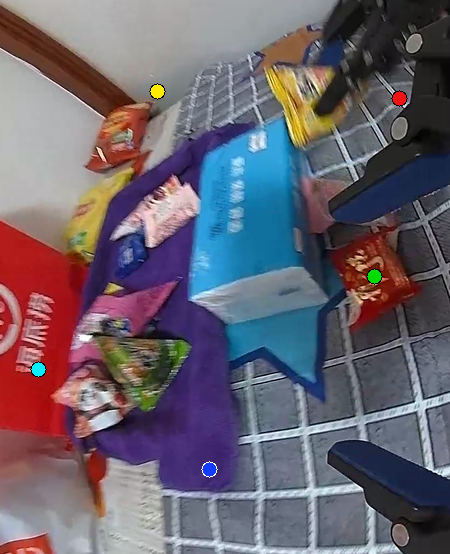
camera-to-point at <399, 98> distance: 255 mm.
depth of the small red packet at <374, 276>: 190 mm.
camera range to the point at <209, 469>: 204 mm.
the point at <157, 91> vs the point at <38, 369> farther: The point at <157, 91>.
